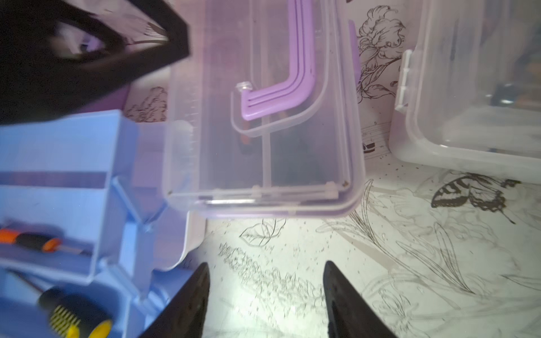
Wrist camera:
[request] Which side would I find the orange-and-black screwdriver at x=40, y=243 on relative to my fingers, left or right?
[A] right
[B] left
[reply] B
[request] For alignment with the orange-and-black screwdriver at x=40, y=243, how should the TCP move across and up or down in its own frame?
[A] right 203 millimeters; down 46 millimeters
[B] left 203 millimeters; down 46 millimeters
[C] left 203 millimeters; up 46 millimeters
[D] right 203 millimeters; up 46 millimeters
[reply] B
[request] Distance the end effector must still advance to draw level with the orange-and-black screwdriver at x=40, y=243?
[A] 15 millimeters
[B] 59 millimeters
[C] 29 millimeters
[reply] B
